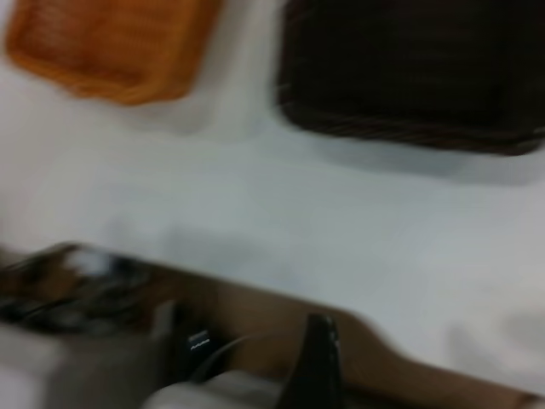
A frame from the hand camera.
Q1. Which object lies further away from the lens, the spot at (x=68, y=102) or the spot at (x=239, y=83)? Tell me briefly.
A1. The spot at (x=68, y=102) is more distant.

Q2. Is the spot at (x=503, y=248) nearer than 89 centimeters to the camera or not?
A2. yes

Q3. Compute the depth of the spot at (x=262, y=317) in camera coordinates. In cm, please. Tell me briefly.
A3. Around 48.5 centimeters.

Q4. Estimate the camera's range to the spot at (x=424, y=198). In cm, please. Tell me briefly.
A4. About 42.8 centimeters.

